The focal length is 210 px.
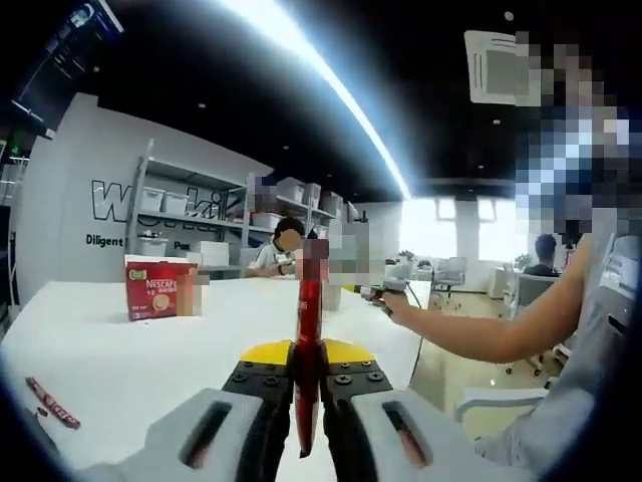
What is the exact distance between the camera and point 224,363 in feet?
1.129

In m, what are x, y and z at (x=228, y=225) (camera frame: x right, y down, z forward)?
(-1.122, -0.230, 2.612)

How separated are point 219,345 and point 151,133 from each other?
3.010 meters

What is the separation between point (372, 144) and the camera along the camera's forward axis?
10.216 feet

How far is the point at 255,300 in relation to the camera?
2.860 feet

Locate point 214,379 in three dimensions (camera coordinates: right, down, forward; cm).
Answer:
(-17.3, 23.5, 28.1)

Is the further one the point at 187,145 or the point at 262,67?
the point at 187,145

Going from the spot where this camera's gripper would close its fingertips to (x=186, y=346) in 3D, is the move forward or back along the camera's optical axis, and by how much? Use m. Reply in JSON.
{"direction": "forward", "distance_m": 0.243}

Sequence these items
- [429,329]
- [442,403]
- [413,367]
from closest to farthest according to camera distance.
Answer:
1. [413,367]
2. [429,329]
3. [442,403]

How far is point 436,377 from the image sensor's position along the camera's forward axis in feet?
4.636

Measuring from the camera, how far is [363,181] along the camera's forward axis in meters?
4.776

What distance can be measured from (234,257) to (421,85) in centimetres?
331.1

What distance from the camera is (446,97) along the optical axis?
5.419 feet

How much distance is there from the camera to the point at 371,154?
3443 millimetres

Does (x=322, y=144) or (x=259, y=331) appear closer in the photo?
(x=259, y=331)

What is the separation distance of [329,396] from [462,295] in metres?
5.760

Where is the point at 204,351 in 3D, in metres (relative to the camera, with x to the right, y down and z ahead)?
(-0.238, 0.236, 0.370)

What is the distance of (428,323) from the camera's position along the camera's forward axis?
427 mm

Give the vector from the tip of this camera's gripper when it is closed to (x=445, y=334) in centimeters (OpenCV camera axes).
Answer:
(30.1, 15.6, 25.1)

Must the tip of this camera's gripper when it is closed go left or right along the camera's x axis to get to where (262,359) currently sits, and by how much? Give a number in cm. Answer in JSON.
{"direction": "left", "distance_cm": 2.0}

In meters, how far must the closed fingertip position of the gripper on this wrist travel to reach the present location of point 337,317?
0.631

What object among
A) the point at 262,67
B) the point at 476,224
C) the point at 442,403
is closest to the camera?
the point at 442,403

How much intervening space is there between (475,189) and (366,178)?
3042 millimetres

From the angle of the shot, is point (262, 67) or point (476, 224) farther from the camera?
point (476, 224)

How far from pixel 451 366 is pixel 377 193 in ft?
15.686

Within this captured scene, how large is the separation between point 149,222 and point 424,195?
6148mm

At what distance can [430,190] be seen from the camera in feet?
16.180
